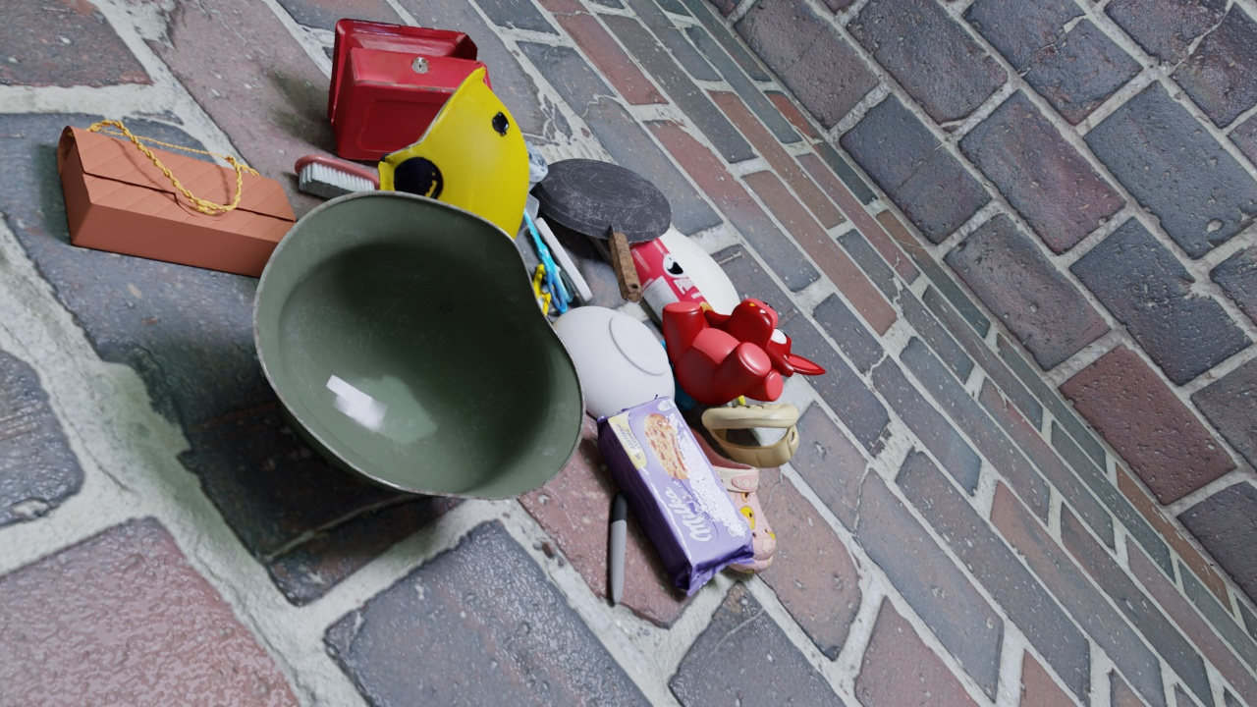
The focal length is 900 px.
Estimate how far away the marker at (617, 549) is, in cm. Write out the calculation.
Edge pixels: (619, 494), (615, 605)
Physical size across the view ≈ 10.8 cm
Size in the image = sqrt((619 - 615)^2 + (605 - 494)^2) = 111 px
Distance = focal length * physical size / size in the image = 900 * 10.8 / 111 = 87.6 cm
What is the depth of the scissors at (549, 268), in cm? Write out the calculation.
Edge pixels: (524, 212), (564, 313)
Physical size across the view ≈ 12.9 cm
Size in the image = sqrt((564 - 524)^2 + (313 - 212)^2) = 109 px
Distance = focal length * physical size / size in the image = 900 * 12.9 / 109 = 106.5 cm
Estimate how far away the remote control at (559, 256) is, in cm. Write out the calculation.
Edge pixels: (540, 217), (588, 303)
Physical size across the view ≈ 12.4 cm
Size in the image = sqrt((588 - 540)^2 + (303 - 217)^2) = 98 px
Distance = focal length * physical size / size in the image = 900 * 12.4 / 98 = 113.9 cm
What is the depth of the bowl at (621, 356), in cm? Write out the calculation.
Edge pixels: (586, 306), (628, 408)
Physical size across the view ≈ 13.0 cm
Size in the image = sqrt((628 - 586)^2 + (408 - 306)^2) = 110 px
Distance = focal length * physical size / size in the image = 900 * 13.0 / 110 = 106.4 cm
